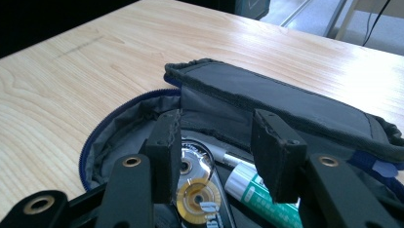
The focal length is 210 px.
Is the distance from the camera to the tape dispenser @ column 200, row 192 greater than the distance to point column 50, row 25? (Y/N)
N.
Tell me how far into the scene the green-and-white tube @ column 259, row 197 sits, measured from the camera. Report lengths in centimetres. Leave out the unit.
14.2
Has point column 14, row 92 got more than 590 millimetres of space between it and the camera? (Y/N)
N.
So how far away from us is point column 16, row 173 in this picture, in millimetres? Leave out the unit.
190
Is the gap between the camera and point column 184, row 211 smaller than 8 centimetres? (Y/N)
N.
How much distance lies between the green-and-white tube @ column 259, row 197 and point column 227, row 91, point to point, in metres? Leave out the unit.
0.089
